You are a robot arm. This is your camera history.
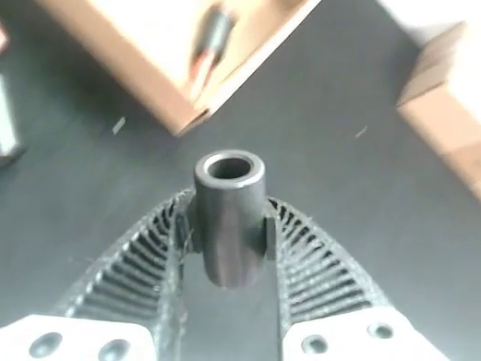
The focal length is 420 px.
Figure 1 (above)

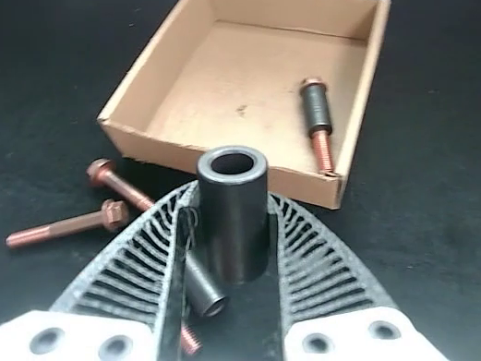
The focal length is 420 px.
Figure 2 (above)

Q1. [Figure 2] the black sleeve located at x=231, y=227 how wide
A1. Side to side, the width of the black sleeve located at x=231, y=227 is about 2.0 cm.

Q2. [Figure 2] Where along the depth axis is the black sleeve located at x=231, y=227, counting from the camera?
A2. Seen from the camera, the black sleeve located at x=231, y=227 lies at a depth of 11.4 cm.

